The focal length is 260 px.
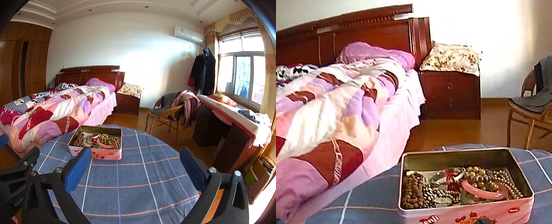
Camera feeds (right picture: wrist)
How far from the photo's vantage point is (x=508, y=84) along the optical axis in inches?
100.35

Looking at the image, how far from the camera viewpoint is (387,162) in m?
1.20

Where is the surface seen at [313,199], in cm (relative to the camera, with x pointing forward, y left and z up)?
(62.2, 26.1, -22.6)

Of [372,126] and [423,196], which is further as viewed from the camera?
[372,126]

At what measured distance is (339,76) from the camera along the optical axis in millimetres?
1854

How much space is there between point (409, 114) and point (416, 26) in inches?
38.53

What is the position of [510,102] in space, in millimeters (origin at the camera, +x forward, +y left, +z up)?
(1426, -551, 67)

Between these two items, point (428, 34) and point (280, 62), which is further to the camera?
point (280, 62)

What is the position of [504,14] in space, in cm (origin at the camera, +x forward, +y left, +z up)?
(233.0, -89.6, 96.1)

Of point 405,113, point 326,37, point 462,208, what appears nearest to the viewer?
point 462,208

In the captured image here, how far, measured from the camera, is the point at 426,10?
7.976 ft

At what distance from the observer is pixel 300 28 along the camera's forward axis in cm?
255.9

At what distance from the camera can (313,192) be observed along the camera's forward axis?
0.61 meters

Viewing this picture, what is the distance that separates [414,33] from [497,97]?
105.0 centimetres

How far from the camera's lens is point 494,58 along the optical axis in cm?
248.7

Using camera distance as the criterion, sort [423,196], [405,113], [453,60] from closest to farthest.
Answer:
[423,196] < [405,113] < [453,60]

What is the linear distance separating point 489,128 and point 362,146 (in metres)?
1.52

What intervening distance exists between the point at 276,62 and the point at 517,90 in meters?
2.58

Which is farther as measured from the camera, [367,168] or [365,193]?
[367,168]

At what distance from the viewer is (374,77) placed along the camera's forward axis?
1.58 metres

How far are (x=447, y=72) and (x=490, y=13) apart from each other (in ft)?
2.59

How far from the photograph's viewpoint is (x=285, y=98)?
1.21 m

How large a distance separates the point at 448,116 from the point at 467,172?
1.94m
